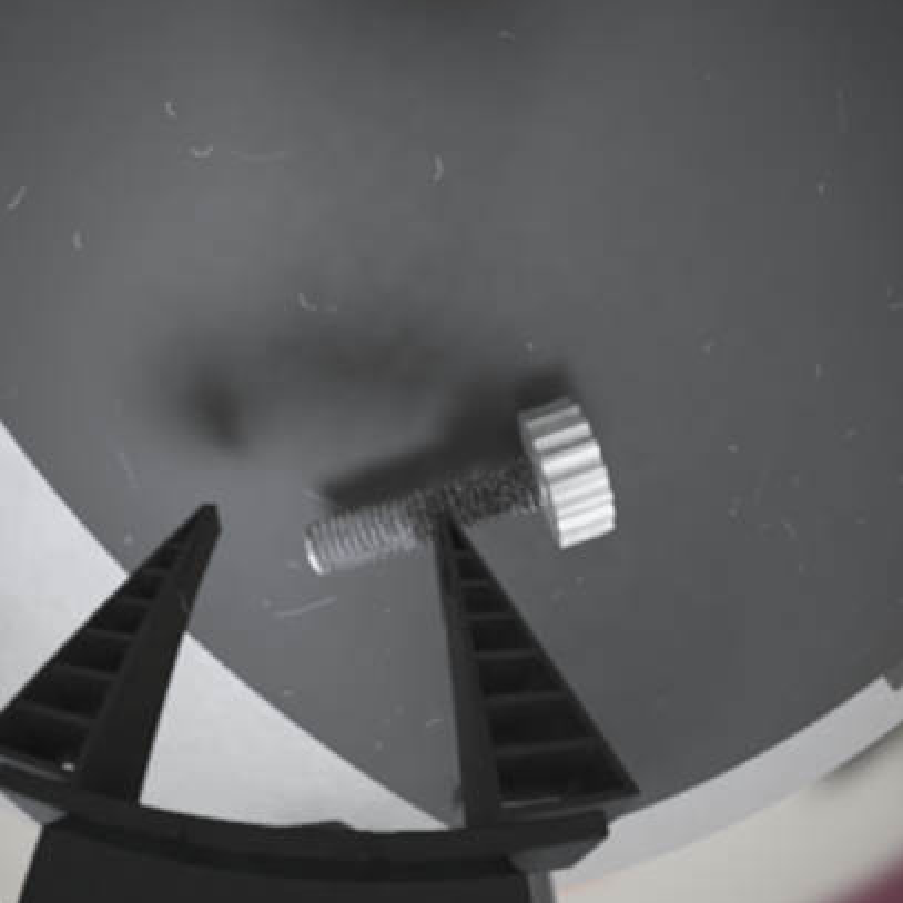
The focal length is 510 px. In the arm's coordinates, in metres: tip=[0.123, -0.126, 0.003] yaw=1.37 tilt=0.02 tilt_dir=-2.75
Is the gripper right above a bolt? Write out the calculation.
Bolt: pixel (484, 498)
Spot straight below the gripper: (334, 463)
Offset right in the image ~ 0.052 m
Offset up in the image ~ 0.005 m (as if seen from straight overhead; perspective puts the point's pixel below the landing spot)
Image right, in the arm's axes = (cos(yaw), sin(yaw)) = (cos(1.37), sin(1.37)) = (0.199, 0.980)
Image up, in the arm's axes = (-sin(yaw), cos(yaw)) = (-0.980, 0.199)
Move = offset right * image right + offset up * image up = 0.052 * (0.199, 0.980) + 0.005 * (-0.980, 0.199) = (0.005, 0.052) m
Target = tip + move = (0.123, -0.126) + (0.005, 0.052) = (0.128, -0.074) m
Length of the move = sqrt(0.005**2 + 0.052**2) = 0.052 m
Lined up (within 0.02 m)? 0.052 >= 0.02, so no
